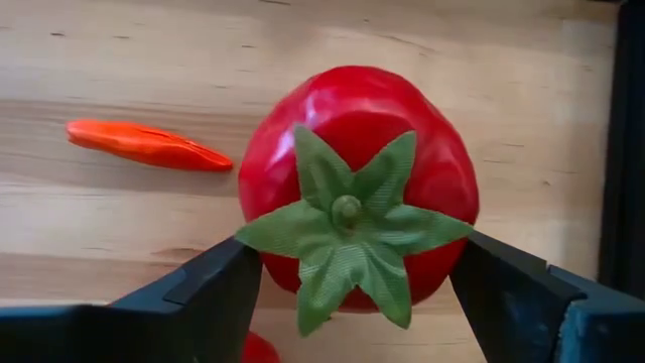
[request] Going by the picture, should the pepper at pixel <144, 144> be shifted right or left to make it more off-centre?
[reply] left
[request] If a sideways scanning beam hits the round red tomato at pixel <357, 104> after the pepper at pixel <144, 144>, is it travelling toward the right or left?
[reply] right
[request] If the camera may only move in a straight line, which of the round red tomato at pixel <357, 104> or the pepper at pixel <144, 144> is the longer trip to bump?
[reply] the pepper
